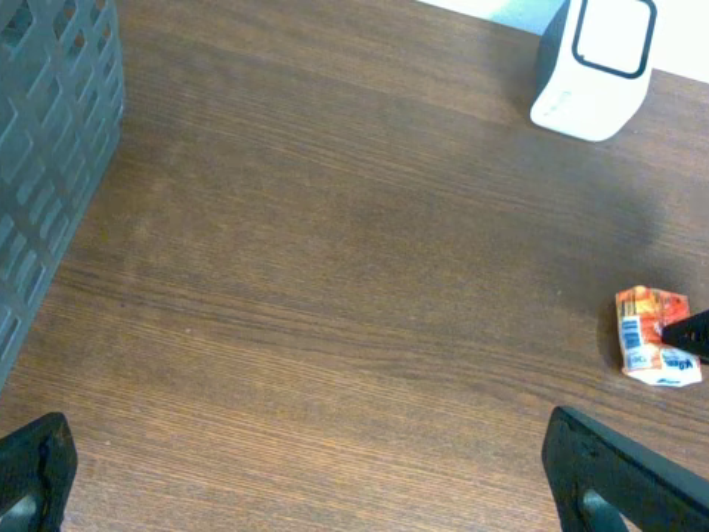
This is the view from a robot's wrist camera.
After going 30 cm forward, am I still short of the packet at (660, 364)? Reply YES or NO.
=> NO
What's the sideways correction so the jaws line up with the packet at (660, 364) in centimetres?
=> right 27.1 cm
